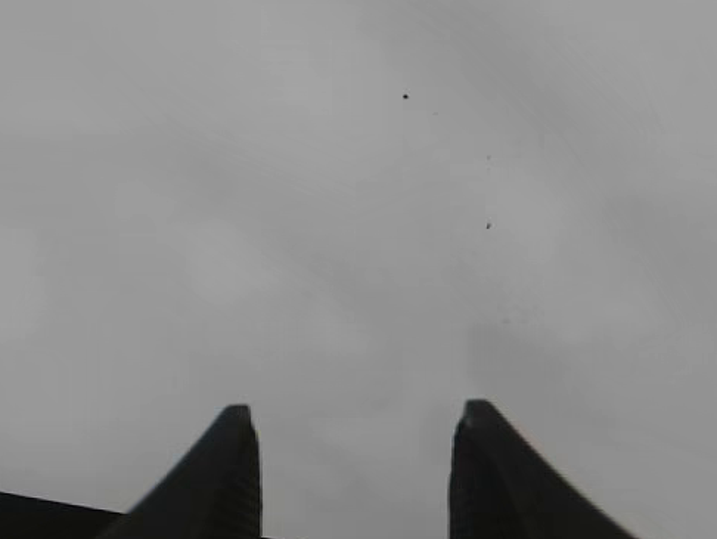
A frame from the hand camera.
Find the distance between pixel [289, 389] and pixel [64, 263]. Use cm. 9.1 cm
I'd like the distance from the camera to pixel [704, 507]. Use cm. 26.0 cm
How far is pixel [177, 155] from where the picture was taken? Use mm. 239 mm
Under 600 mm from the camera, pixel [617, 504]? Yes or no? yes
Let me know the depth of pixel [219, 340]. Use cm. 25.9 cm
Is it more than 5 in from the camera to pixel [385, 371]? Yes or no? yes
